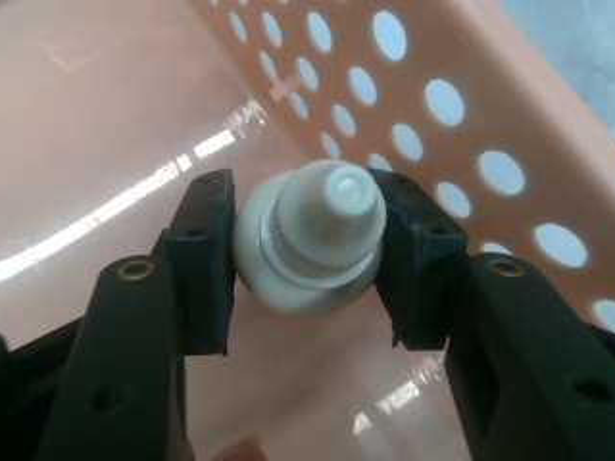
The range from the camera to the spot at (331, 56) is 91 mm.
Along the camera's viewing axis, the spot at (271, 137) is 137 mm out.
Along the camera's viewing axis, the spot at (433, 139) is 80 mm out.
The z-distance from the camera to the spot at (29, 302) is 120 mm.
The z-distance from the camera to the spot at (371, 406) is 127 mm.
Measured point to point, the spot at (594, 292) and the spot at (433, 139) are 37 mm apart.
